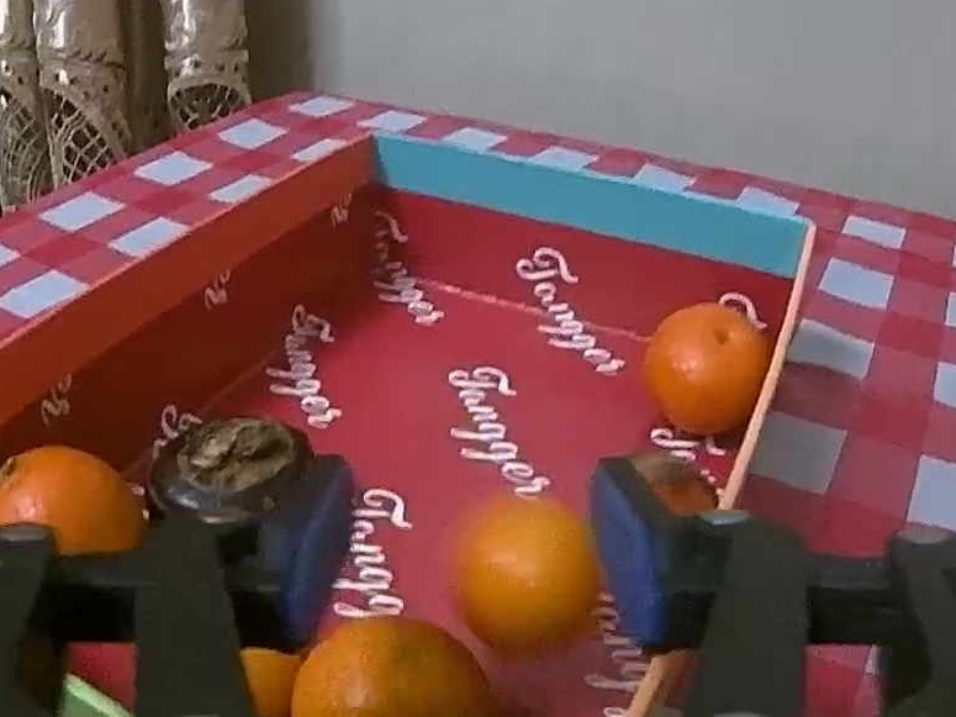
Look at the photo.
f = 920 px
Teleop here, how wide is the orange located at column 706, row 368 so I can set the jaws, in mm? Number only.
36
